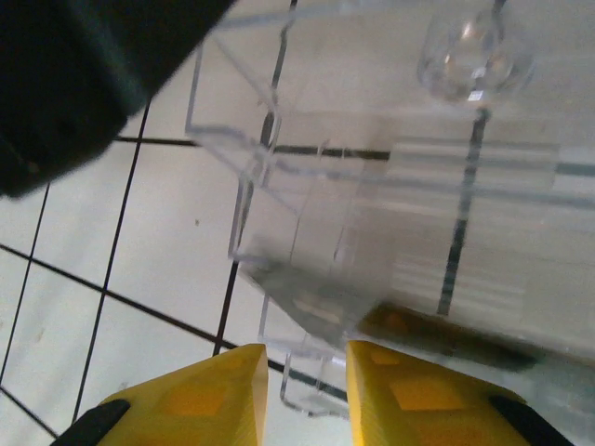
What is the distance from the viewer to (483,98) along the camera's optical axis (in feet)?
0.45

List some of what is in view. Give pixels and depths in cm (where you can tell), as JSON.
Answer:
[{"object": "pale grey credit card", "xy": [316, 297]}, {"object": "clear plastic tray", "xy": [372, 186]}, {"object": "dark card", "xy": [456, 339], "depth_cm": 13.0}]

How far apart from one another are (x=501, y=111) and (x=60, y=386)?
0.972ft

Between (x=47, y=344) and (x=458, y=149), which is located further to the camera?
(x=47, y=344)

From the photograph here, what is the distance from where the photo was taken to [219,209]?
19.5 centimetres

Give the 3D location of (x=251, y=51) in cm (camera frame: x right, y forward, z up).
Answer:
(-2.5, 20.0, 9.6)

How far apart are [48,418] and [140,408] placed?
248mm

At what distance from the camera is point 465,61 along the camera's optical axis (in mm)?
143

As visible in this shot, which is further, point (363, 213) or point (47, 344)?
point (47, 344)

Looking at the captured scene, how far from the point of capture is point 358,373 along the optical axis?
0.07 metres

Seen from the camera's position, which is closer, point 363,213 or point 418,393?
point 418,393

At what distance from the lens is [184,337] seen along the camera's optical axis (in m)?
0.20

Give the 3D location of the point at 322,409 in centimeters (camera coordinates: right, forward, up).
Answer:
(1.0, 15.2, -7.6)

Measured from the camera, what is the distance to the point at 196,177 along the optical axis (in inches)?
8.13

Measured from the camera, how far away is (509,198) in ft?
0.42

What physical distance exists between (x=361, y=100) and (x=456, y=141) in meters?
0.05

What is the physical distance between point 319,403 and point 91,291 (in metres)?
0.17

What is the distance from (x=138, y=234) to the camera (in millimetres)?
224
